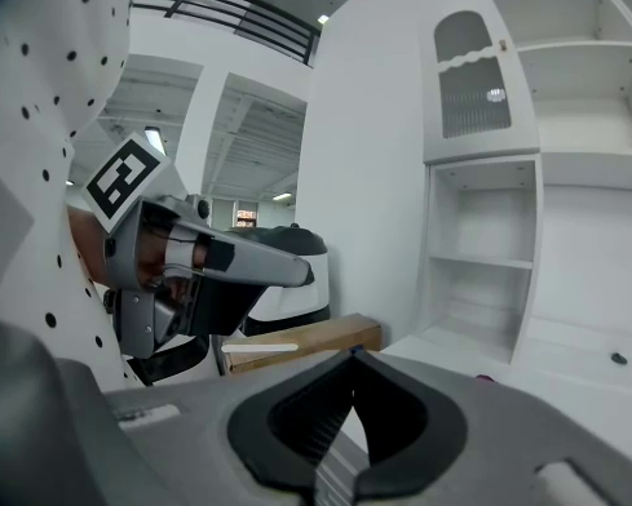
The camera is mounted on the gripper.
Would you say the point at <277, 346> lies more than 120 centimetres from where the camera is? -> Nope.
